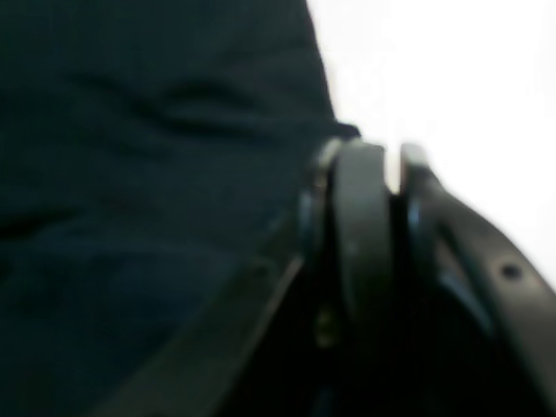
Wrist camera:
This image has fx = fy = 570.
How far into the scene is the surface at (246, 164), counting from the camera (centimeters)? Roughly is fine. about 17cm
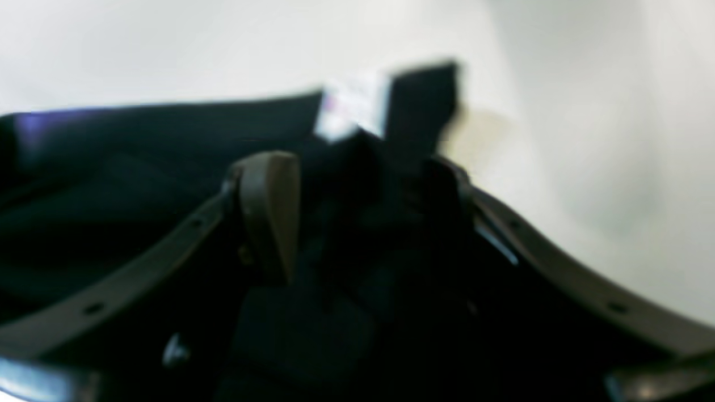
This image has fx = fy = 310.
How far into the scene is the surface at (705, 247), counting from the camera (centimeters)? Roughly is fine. about 16cm
